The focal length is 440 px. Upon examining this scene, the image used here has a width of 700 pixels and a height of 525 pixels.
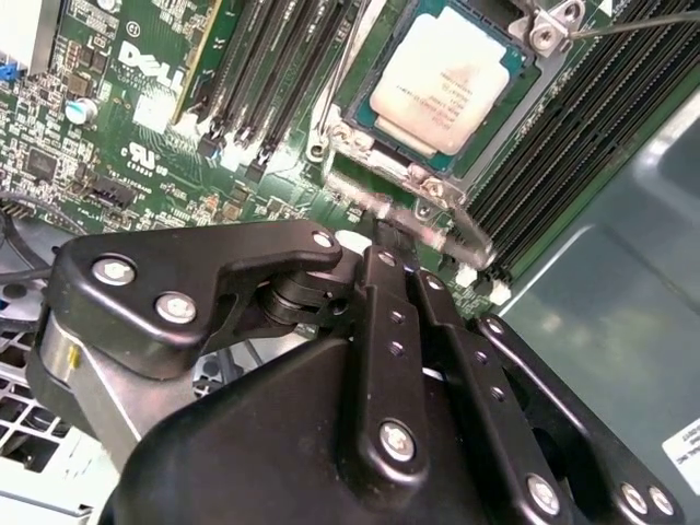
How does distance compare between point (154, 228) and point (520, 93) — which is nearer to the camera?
point (520, 93)

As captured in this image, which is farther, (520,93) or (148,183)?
(148,183)

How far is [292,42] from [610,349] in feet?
0.538

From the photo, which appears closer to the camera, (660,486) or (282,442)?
(282,442)

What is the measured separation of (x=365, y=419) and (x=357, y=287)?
53mm

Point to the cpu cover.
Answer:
(373, 200)

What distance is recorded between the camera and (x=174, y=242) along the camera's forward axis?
0.278 ft

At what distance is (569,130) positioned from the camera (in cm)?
17.9

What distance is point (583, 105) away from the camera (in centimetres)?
17.4

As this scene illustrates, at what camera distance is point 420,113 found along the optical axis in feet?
0.557

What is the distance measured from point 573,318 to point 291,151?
138 mm

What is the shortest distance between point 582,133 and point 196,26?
16.1 centimetres

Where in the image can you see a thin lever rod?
[645,23]

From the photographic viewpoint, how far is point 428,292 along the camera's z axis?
122 mm

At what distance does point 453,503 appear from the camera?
0.215 ft

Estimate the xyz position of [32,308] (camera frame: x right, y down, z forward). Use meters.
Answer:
(-0.174, 0.027, 0.236)

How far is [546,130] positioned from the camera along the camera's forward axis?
17.9 centimetres

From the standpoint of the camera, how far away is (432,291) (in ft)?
0.407

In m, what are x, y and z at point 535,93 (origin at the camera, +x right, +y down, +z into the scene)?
(0.075, -0.067, 0.172)
